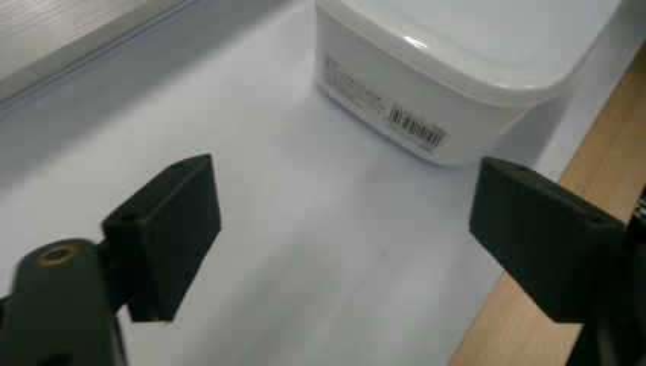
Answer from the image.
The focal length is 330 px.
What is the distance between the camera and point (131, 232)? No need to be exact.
0.07 m
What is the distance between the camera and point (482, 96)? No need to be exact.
0.12 m
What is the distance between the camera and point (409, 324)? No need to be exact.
0.14 m
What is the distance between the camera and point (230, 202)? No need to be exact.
0.16 m
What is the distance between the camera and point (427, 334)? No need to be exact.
0.13 m
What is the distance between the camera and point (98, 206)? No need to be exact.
0.15 m
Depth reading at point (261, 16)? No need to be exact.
0.22 m
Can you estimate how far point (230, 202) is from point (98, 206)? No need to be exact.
0.06 m
